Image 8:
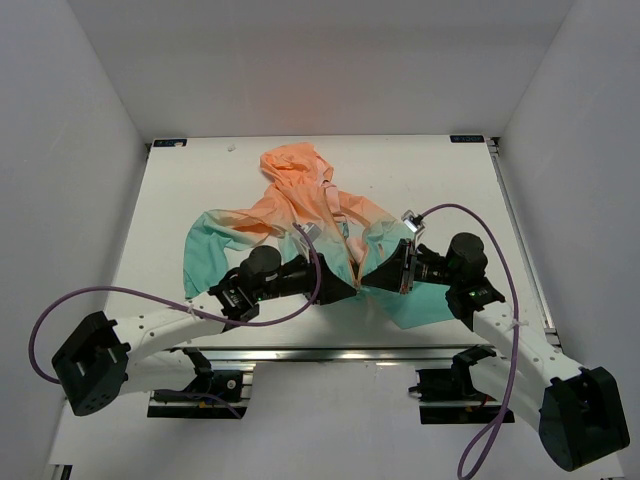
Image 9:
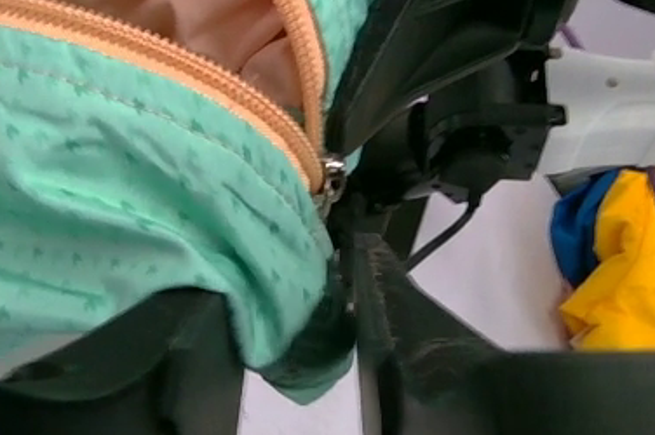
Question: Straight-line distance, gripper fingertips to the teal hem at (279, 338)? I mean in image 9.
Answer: approx. 29 mm

